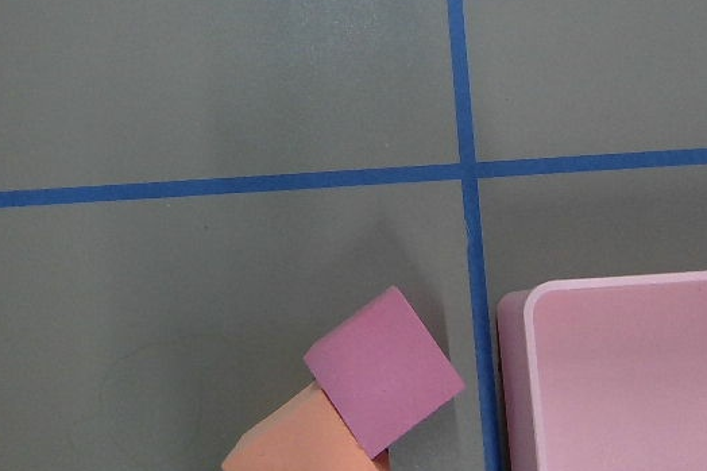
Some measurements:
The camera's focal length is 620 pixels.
Q1. Give me the range from the camera to the block at (378, 366).
A1. 31.2 centimeters

Q2. need width of the block at (378, 366)
A2. 5.9 centimeters

